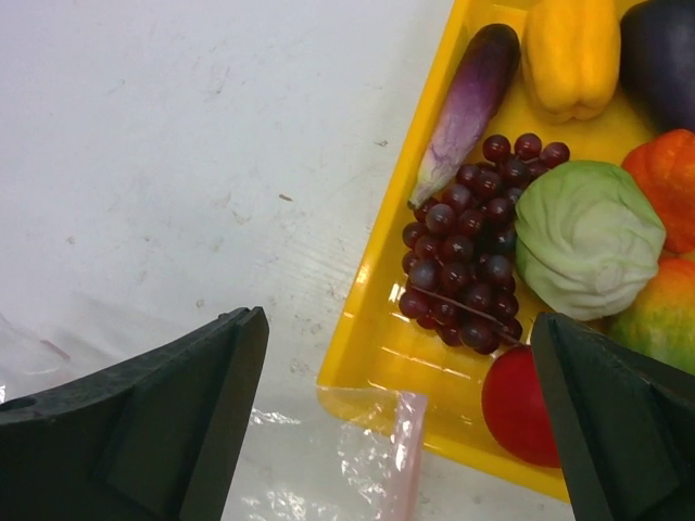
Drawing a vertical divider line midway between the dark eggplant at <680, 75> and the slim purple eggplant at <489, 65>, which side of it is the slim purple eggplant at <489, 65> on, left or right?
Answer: left
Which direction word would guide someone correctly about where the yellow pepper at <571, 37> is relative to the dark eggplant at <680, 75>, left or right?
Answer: left
